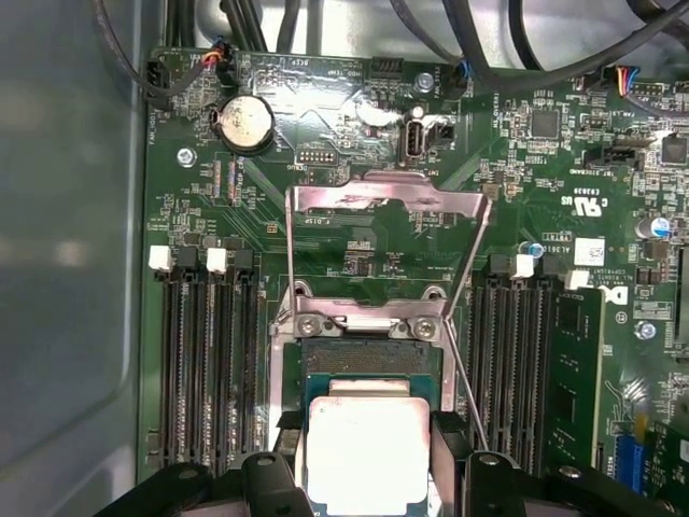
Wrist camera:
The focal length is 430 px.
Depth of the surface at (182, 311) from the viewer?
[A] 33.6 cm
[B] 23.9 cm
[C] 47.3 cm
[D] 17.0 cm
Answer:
[D] 17.0 cm
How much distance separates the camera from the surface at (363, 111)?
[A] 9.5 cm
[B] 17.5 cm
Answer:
[B] 17.5 cm
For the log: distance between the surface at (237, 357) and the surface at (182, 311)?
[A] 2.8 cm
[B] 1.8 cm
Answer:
[A] 2.8 cm
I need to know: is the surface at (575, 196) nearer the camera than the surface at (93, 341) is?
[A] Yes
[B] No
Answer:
[B] No
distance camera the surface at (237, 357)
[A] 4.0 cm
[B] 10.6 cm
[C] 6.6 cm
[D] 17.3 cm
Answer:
[D] 17.3 cm
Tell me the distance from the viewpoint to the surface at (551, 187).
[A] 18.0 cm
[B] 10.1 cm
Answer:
[A] 18.0 cm
